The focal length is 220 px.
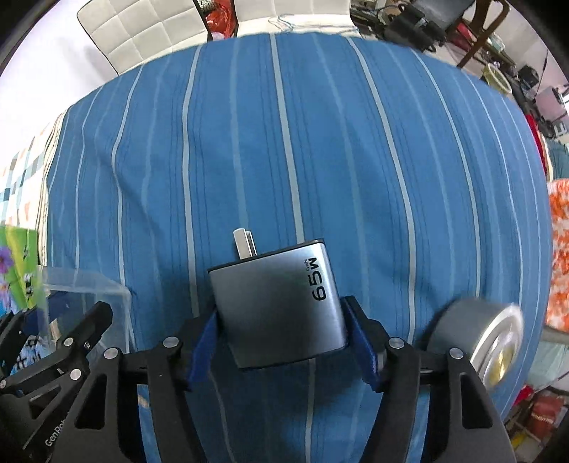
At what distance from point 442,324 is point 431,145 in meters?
0.12

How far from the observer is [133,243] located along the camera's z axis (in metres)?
0.12

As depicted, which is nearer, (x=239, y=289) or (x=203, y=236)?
(x=239, y=289)

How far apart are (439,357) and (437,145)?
12.8cm

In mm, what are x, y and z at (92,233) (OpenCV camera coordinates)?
(-147, -7, 125)

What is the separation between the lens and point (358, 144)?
0.11 meters

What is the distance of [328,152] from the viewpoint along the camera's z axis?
0.11 metres

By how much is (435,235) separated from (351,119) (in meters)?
0.09

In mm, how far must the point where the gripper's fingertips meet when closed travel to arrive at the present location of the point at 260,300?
39

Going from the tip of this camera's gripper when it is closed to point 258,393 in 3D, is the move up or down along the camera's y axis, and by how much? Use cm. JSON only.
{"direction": "down", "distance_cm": 5.9}

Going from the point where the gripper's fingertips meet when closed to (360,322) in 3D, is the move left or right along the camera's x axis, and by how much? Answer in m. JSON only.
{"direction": "right", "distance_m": 0.033}

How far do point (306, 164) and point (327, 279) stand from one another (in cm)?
6.3

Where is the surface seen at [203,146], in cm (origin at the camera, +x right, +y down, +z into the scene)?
(-4.7, -5.8, 11.9)

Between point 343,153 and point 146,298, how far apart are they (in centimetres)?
15.1

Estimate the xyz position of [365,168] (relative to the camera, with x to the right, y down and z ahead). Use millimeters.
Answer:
(47, -42, 113)

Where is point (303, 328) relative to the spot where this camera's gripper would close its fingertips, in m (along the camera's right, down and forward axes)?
(0.009, 0.002, -0.037)

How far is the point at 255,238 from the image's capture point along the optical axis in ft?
0.38

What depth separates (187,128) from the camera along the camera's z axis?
0.12m

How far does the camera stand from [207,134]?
11.9cm

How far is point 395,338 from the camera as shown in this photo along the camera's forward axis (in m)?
0.07

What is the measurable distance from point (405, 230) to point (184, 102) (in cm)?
16.7

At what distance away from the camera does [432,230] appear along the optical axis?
4.34 inches

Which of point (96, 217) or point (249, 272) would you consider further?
point (96, 217)

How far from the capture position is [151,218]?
12.1 centimetres

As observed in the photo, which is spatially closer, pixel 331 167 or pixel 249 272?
pixel 249 272
